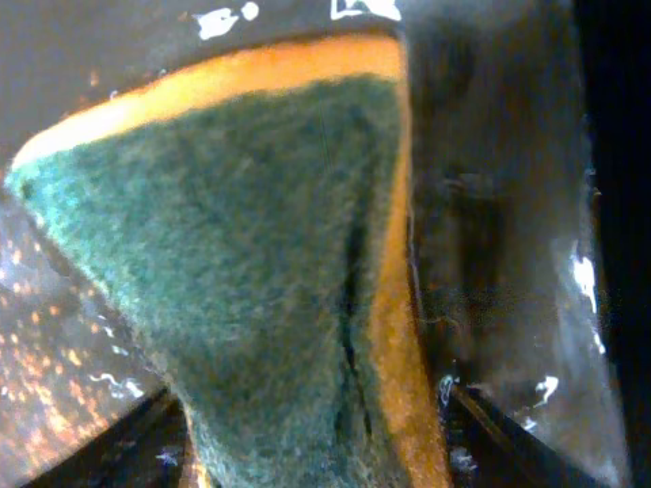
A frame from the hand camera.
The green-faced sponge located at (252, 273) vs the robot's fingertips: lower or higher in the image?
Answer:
higher
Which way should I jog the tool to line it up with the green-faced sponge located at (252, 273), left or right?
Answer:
left
